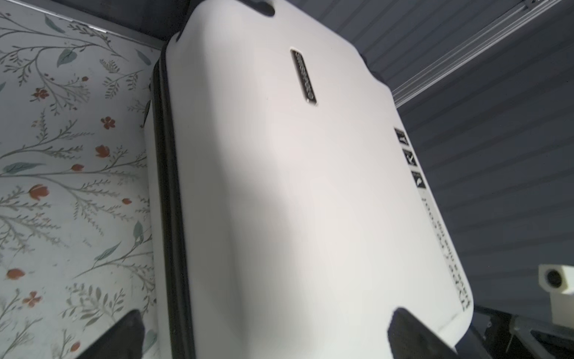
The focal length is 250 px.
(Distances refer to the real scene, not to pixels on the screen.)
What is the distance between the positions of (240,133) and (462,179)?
0.73 meters

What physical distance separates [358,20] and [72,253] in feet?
1.95

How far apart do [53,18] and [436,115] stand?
0.86 metres

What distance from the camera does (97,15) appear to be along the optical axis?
367 millimetres

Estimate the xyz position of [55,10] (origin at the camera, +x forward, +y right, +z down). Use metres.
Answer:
(0.311, -0.313, -0.213)

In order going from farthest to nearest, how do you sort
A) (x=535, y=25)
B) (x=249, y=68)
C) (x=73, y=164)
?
(x=535, y=25), (x=73, y=164), (x=249, y=68)

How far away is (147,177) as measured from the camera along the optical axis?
1.025 ft

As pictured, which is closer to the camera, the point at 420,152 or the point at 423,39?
the point at 423,39

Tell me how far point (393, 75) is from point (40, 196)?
80.2 cm

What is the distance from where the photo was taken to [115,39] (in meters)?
0.35

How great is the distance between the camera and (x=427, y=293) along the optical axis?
8.80 inches

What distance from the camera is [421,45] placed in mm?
651

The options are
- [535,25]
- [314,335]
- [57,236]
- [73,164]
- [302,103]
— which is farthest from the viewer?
[535,25]

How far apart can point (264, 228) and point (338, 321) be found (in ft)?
0.22

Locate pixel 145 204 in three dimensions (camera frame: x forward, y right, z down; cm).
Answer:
(29.9, -17.9, 2.9)

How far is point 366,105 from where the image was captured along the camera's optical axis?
0.962ft

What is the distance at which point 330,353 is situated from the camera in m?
0.14

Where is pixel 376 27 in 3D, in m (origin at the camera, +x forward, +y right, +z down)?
(0.553, 0.187, -0.304)

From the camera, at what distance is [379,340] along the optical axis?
16.6 centimetres

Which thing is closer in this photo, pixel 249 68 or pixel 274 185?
pixel 274 185

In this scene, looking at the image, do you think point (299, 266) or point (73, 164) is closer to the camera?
point (299, 266)

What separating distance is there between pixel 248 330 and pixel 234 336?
1.2 cm

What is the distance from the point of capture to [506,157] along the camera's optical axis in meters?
0.64
